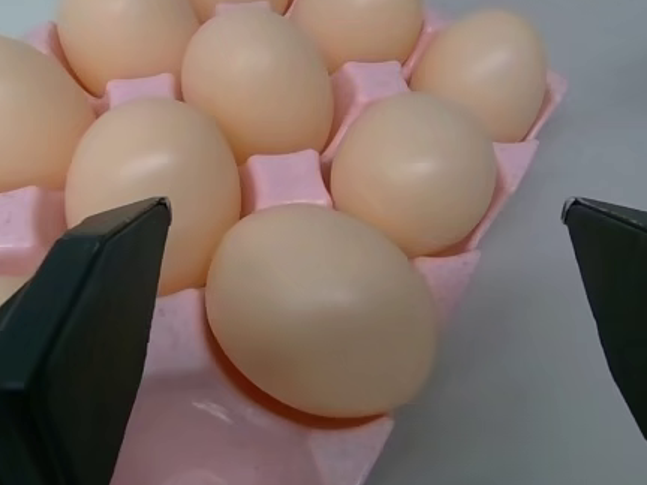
[request] width check, the egg at x=319, y=310 vs 2 centimeters: is it wider
Write 1 for yes and 0 for no.
[reply] 1
[request] camera to the egg at x=319, y=310 distance pls
[reply] 10 centimeters
